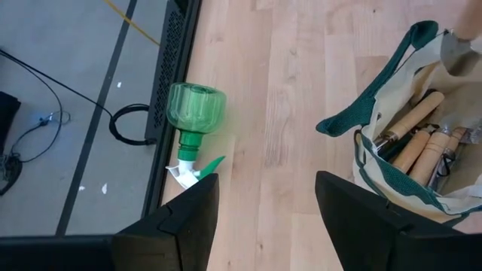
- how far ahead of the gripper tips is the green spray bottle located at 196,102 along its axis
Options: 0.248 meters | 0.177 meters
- 0.248 meters
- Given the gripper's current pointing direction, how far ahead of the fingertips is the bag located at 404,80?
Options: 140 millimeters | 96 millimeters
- 140 millimeters
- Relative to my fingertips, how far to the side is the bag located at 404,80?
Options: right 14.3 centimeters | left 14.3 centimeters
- right 14.3 centimeters
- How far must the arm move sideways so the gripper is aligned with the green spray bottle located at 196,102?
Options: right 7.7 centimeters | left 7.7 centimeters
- left 7.7 centimeters
